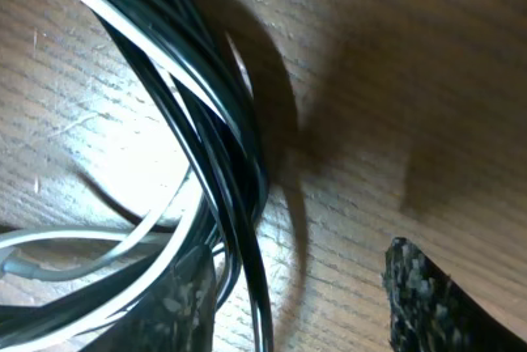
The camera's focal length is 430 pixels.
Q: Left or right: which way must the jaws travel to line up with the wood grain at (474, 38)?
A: right
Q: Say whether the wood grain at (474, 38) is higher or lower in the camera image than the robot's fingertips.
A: higher
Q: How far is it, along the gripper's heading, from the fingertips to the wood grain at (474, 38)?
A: 2.4 cm
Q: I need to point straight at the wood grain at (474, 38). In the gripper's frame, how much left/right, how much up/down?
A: 4.1 cm to the right and 5.1 cm up
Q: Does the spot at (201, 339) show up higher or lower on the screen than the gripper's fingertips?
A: lower
